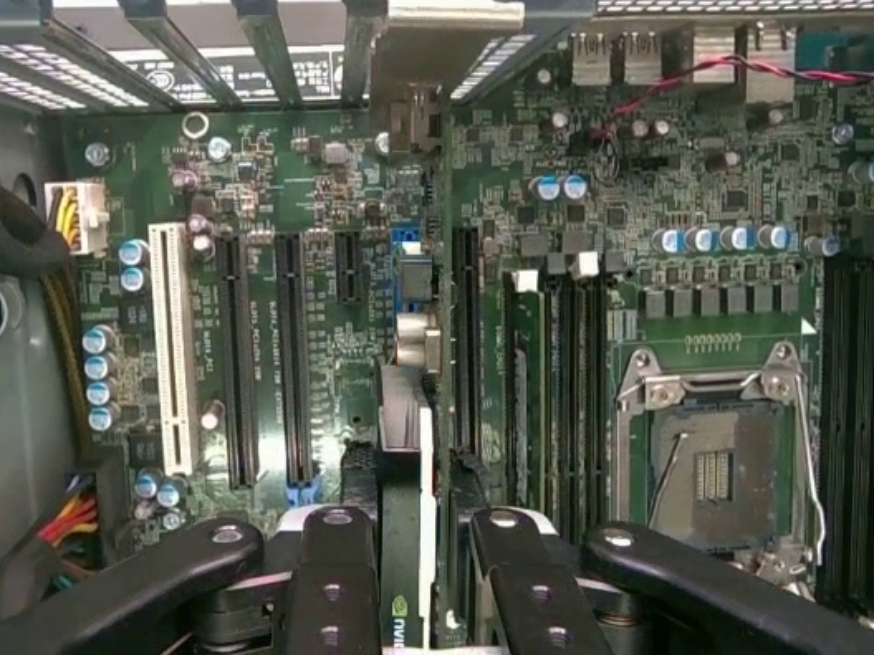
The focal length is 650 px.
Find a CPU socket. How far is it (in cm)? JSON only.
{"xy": [719, 465], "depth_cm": 24.7}
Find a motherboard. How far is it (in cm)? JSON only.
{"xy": [330, 176], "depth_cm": 23.0}
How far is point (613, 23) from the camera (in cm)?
20.5
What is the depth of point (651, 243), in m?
0.24
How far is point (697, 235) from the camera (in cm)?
23.1
